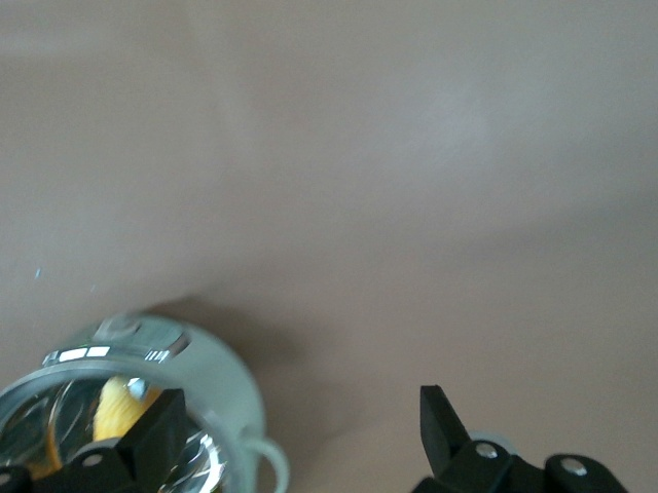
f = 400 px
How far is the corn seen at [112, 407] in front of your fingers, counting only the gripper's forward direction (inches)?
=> 6.5 in
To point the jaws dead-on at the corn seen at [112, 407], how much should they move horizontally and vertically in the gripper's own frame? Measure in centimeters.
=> left by 17.4 cm / down by 9.6 cm
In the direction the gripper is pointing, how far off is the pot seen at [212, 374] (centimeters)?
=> 20.3 cm
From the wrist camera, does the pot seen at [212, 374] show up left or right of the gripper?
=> left
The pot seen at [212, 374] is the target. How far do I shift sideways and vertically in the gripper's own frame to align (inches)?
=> left by 3.9 in / down by 3.3 in
